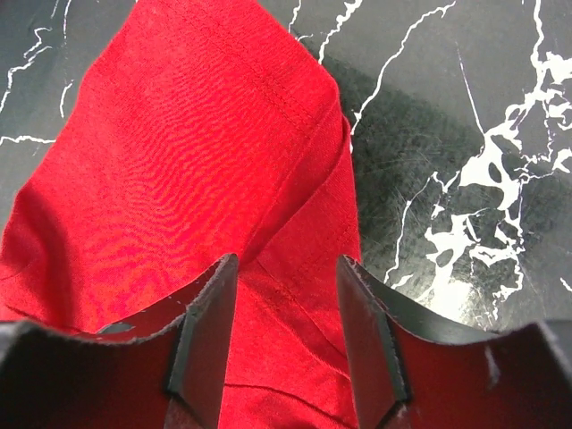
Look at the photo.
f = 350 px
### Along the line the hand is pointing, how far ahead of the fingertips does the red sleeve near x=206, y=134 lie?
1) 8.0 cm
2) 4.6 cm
2

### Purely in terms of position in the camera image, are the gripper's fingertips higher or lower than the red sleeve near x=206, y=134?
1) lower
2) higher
1

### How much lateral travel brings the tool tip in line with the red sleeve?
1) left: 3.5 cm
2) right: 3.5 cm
1

